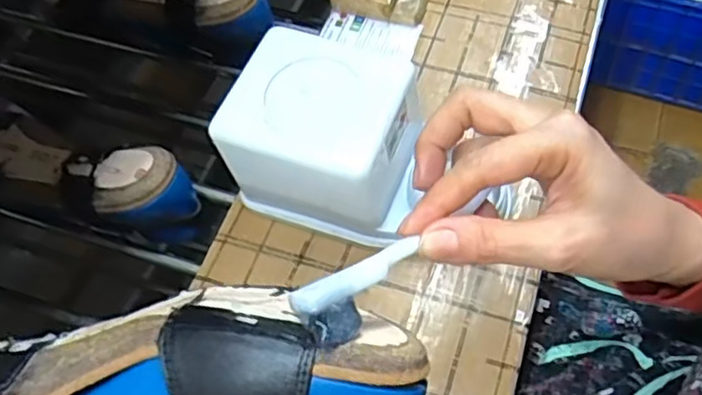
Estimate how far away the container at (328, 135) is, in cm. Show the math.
Edge pixels: (208, 129), (413, 192)
Real span ≈ 15.0 cm
Span in pixels = √((413 - 208)² + (192 - 129)²) = 214 px
Focal length ≈ 650 px
Distance from the camera = focal length · real span / span in pixels = 650 · 15.0 / 214 = 45.6 cm
